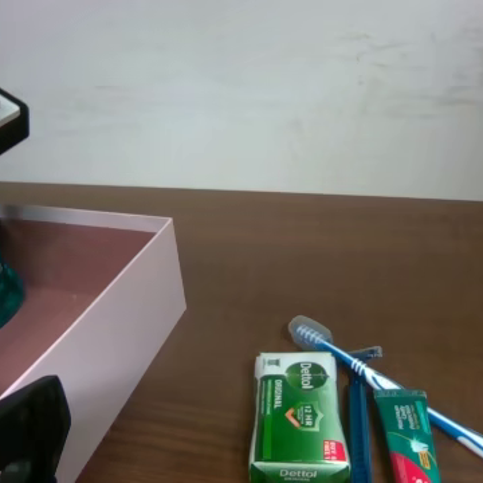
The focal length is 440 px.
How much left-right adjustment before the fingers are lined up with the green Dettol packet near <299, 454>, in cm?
1.2 centimeters to the right
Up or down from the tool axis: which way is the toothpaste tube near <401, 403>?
down
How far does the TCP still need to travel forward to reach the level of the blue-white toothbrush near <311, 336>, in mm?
201 millimeters
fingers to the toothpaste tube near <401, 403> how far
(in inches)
8.4 inches
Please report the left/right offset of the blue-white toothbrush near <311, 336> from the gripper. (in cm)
2.6 centimeters to the right
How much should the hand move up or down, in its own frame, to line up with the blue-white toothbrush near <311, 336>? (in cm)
13.4 centimeters down
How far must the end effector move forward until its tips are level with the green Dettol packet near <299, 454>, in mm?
95 millimeters
